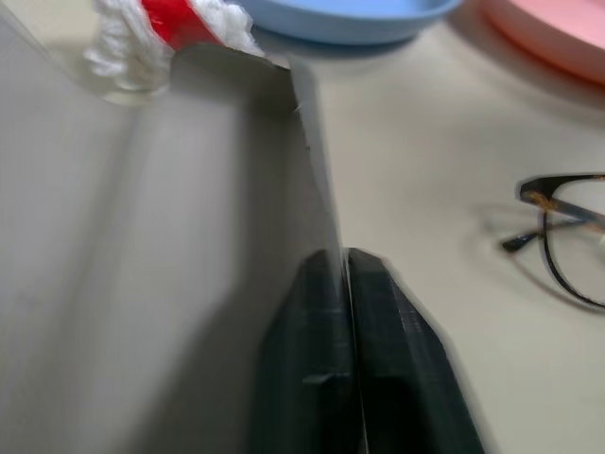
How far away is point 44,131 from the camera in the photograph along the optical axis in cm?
13.9

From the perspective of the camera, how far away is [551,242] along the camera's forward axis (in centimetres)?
14.9

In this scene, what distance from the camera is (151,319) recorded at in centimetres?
10.0

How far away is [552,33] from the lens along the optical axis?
217 mm

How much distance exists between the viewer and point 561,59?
0.225 metres

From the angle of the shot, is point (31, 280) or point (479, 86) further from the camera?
point (479, 86)

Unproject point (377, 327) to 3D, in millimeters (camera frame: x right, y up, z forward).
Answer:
(13, -17, 64)

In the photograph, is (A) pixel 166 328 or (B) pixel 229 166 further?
(B) pixel 229 166

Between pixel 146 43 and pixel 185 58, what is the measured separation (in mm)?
15

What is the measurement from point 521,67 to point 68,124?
0.844 feet

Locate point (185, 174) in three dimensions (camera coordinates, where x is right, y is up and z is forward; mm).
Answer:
(-43, 20, 137)

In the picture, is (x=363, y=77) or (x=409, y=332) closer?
(x=409, y=332)

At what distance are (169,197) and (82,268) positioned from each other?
3.6 centimetres

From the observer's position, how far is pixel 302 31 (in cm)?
19.1

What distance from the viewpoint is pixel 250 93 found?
0.161m

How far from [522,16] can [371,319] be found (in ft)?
0.813

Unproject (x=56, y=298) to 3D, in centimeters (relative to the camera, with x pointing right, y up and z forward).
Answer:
(-6.8, -1.9, 10.2)

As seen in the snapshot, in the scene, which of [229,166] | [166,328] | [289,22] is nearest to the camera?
[166,328]

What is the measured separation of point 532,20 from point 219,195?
0.723ft

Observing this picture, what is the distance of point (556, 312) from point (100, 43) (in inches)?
7.85

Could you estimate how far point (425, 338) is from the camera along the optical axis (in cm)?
6.2

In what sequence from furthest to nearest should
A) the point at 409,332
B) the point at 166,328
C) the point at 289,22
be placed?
the point at 289,22 → the point at 166,328 → the point at 409,332

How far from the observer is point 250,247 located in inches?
4.71
